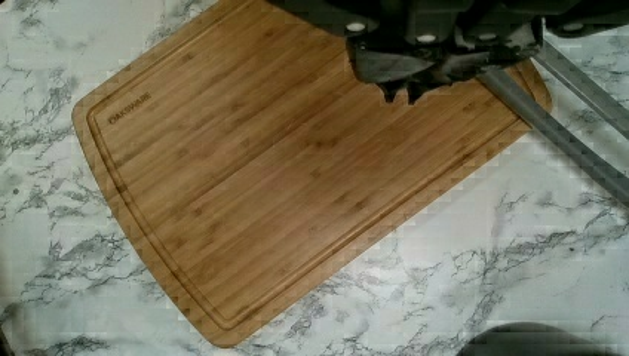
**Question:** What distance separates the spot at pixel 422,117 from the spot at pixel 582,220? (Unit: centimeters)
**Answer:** ~18.0 cm

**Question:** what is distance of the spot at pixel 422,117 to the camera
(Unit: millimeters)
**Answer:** ~445 mm

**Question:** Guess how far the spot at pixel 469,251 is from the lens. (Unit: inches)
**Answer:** ~17.3 in

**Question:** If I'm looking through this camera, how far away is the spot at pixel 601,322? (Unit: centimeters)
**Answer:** ~42.1 cm

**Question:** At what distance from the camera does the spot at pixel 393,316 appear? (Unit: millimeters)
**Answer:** ~434 mm

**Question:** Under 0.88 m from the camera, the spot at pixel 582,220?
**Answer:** yes

